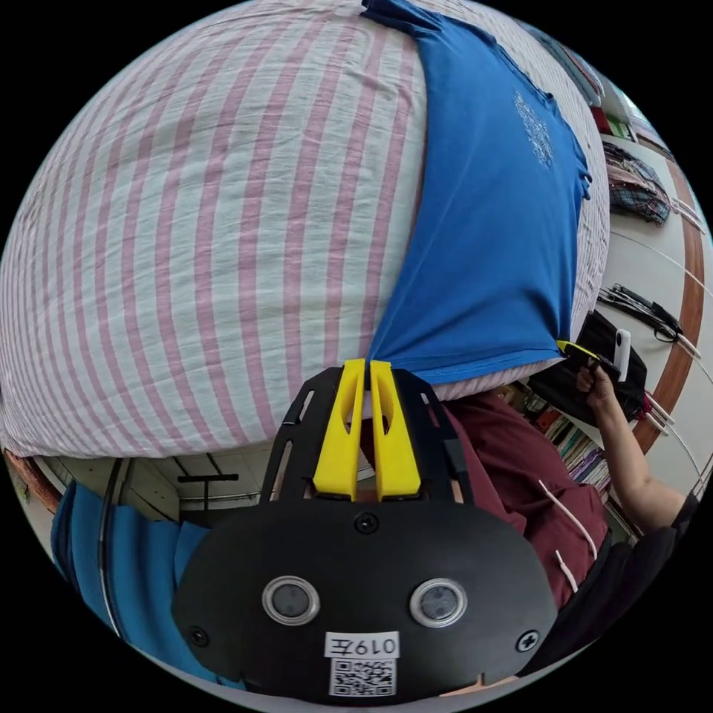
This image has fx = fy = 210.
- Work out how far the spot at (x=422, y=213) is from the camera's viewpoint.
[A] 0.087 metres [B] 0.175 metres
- B
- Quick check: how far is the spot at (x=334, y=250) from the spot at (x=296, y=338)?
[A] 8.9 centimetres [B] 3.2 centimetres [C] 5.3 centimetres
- A
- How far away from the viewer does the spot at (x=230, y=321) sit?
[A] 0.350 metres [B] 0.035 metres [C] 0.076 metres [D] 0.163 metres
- D
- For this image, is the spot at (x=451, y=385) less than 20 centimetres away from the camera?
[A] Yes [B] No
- B
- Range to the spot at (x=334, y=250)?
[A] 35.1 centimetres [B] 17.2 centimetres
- B
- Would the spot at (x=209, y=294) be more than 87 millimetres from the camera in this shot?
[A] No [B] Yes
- B
